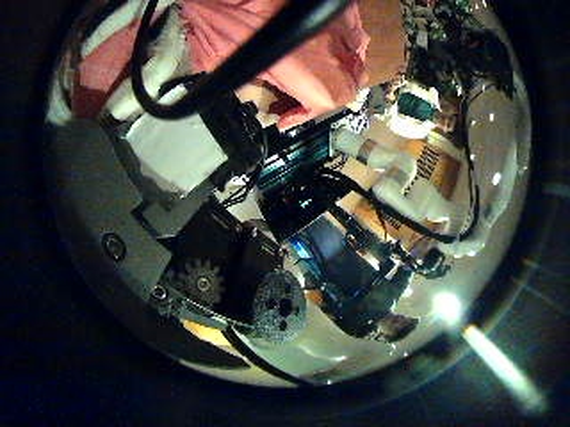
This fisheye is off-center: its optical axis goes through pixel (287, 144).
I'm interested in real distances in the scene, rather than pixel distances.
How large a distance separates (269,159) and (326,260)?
694 mm

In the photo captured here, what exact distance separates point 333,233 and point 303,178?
0.489 meters

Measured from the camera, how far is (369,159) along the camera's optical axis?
40.4cm

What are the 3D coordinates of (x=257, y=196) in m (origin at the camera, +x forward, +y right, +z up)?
(0.451, -0.104, -0.185)

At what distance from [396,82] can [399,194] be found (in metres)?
0.934

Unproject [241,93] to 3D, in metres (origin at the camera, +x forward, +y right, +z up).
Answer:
(0.237, -0.086, 0.096)

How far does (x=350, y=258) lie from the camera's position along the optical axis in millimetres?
568

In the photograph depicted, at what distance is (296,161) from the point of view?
478 mm

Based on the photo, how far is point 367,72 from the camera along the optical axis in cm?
39.3

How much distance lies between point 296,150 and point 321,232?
58.8 cm

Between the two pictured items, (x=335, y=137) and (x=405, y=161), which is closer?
(x=405, y=161)

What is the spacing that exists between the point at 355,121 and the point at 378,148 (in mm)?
1290

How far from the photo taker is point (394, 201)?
284 millimetres

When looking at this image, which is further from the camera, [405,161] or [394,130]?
[394,130]

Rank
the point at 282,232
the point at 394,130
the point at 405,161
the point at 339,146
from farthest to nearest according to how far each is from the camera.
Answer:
the point at 394,130
the point at 339,146
the point at 282,232
the point at 405,161

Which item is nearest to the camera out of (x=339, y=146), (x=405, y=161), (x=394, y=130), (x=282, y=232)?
(x=405, y=161)

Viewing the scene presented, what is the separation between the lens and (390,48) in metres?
0.407

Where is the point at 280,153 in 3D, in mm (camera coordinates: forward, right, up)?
(426, -21, -31)

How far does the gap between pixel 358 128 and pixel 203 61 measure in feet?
5.874

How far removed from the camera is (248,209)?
0.331 meters

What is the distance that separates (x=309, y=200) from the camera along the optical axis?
0.501 m

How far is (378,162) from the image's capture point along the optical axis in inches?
15.02

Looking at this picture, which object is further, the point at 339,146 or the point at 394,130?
the point at 394,130
